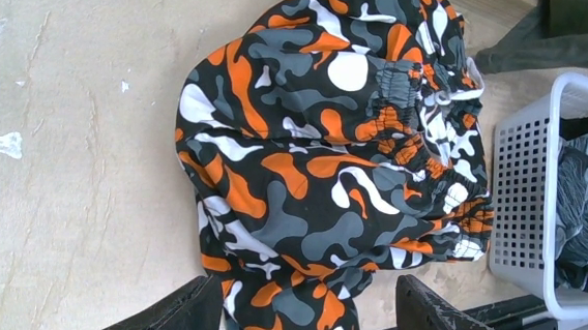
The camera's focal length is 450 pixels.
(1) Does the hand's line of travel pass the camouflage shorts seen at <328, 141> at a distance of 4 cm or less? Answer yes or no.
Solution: No.
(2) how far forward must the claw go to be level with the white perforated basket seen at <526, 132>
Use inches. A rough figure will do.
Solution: 13 in from the fingertips.
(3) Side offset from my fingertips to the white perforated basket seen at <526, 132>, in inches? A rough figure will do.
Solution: It's 9 in right.
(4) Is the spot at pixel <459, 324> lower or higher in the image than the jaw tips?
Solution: The spot at pixel <459, 324> is lower in the image.
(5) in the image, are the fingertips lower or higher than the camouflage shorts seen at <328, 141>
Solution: The fingertips are lower in the image.
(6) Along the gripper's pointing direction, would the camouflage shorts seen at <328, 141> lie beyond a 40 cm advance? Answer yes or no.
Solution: No.
